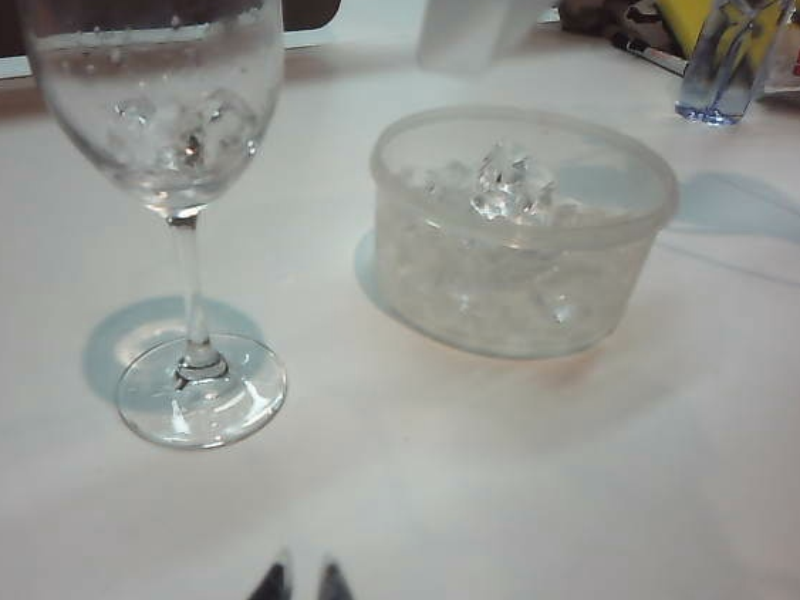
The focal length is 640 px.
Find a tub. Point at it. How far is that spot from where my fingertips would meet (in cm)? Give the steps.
Where the fingertips would meet: pixel (304, 588), depth ~ 9.5 cm
Tub: pixel (522, 236), depth ~ 28.0 cm
Ahead = object depth - fingertip depth = 28.0 - 9.5 = 18.5 cm
Right of the fingertips ~ 7.6 cm
Down from the fingertips ~ -7.8 cm
Total distance = sqrt(ahead**2 + right**2 + down**2) = sqrt(18.5**2 + 7.6**2 + (-7.8)**2) = 21.5 cm
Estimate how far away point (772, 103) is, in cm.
67.2
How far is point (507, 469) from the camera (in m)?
0.264
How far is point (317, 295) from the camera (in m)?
0.355
